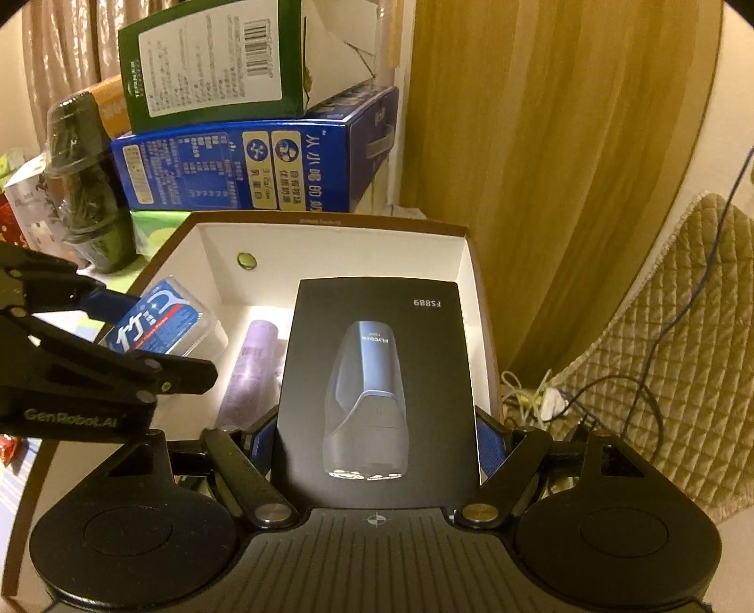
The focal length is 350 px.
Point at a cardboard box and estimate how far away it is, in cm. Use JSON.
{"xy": [320, 160], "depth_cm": 26.1}
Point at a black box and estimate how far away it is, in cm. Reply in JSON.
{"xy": [375, 418], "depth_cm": 11.7}
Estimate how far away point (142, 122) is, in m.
0.255
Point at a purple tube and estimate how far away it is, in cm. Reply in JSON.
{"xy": [241, 407], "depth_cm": 26.3}
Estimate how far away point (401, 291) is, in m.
0.149
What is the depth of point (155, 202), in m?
0.323
